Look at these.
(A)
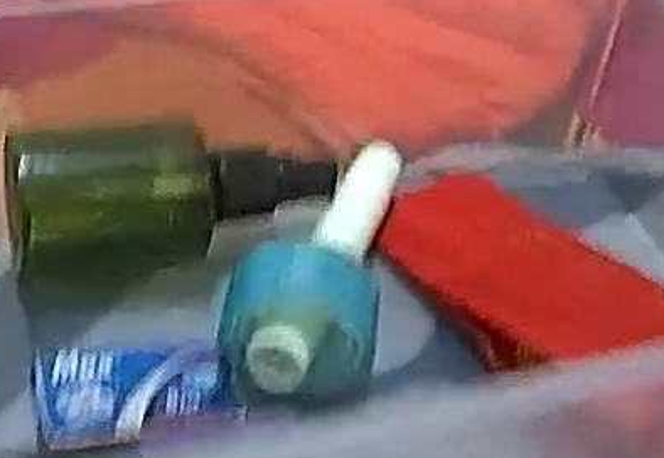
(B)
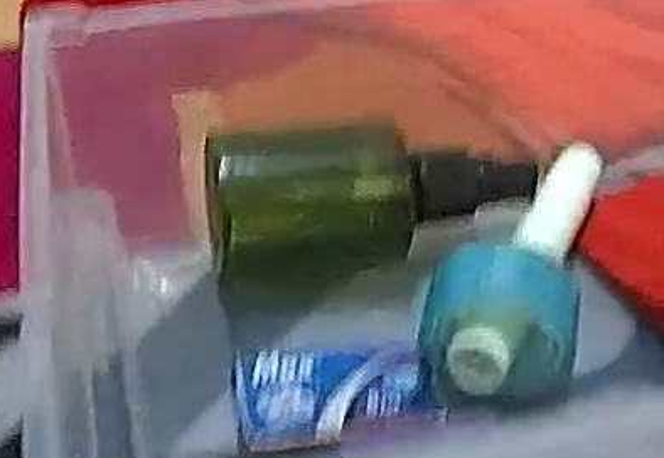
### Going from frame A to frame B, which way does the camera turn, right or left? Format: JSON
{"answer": "left"}

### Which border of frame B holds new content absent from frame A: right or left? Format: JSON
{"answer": "left"}

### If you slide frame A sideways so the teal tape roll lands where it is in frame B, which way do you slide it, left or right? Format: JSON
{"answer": "right"}

